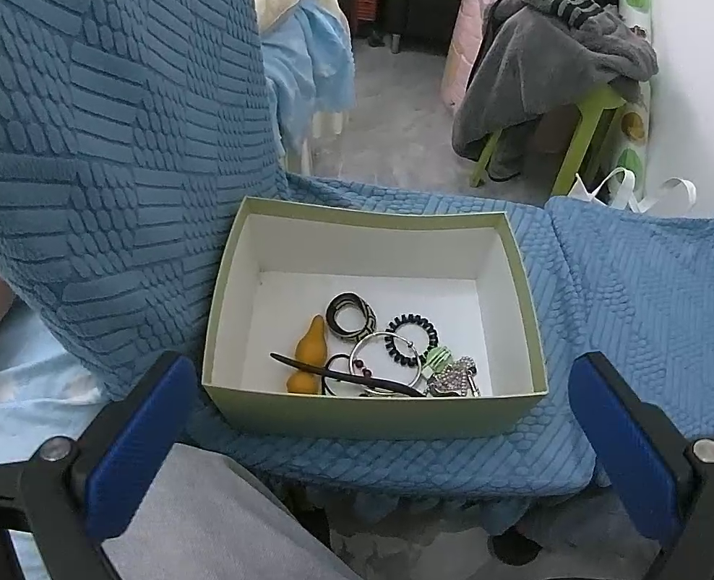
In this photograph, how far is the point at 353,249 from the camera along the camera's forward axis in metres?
0.43

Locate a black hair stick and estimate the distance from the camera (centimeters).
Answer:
(342, 377), 39.3 centimeters

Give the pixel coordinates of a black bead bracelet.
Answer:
[413,329]

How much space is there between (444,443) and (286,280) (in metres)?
0.23

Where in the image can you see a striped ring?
(353,315)

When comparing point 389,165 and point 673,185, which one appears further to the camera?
point 389,165

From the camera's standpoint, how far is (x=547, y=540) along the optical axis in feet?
1.92

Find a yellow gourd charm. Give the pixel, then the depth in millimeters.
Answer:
[309,355], 396 millimeters

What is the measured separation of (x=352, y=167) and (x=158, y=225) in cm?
100.1

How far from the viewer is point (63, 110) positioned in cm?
15.7

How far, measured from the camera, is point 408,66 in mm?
1548

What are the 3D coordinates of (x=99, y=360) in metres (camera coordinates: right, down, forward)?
(-0.144, 0.044, 0.218)

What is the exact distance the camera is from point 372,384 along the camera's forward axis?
39.3cm

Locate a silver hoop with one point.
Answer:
(380, 355)

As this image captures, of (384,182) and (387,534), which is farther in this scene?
(384,182)

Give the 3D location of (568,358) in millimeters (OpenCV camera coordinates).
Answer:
(217, 77, 422)

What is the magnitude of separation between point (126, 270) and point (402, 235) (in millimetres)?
251

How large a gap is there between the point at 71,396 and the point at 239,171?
0.25 metres

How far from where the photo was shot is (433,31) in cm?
151.0

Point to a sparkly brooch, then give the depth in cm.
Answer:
[457,376], 40.7 cm

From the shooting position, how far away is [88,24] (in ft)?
0.52

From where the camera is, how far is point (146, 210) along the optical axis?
0.24m

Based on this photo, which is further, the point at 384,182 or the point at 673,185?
the point at 384,182
